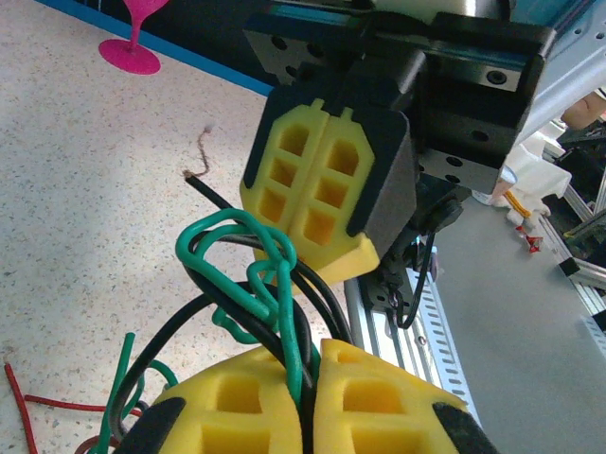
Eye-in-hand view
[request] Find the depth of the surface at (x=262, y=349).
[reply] about 8.4 centimetres
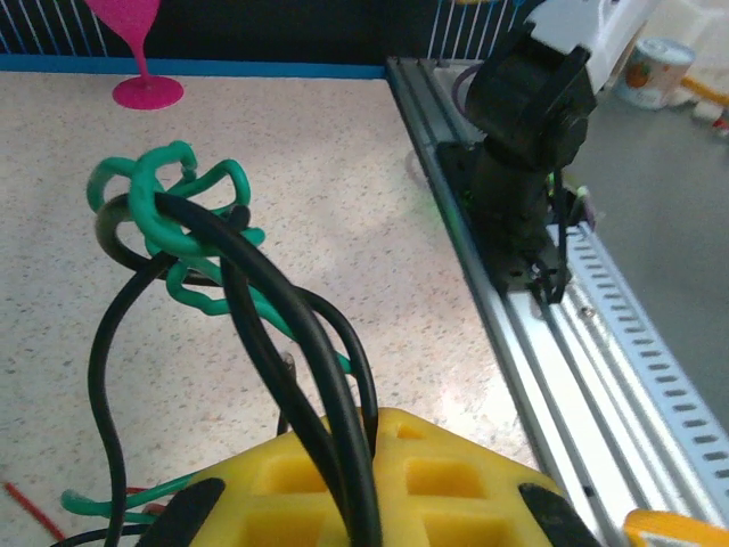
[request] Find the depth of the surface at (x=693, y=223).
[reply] about 44.8 centimetres
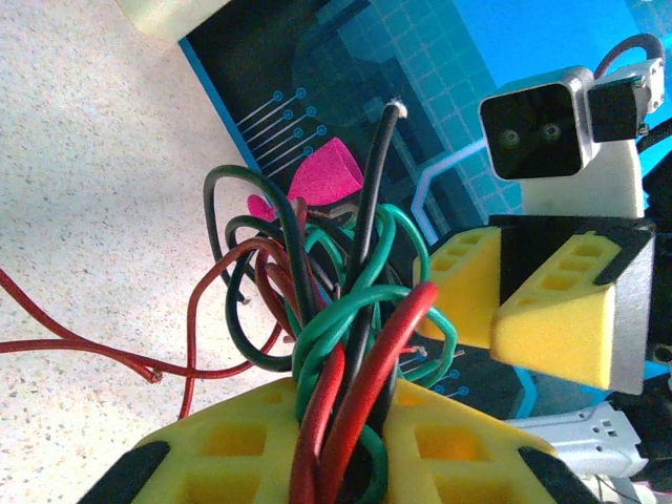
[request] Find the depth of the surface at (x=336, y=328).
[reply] about 7.4 centimetres
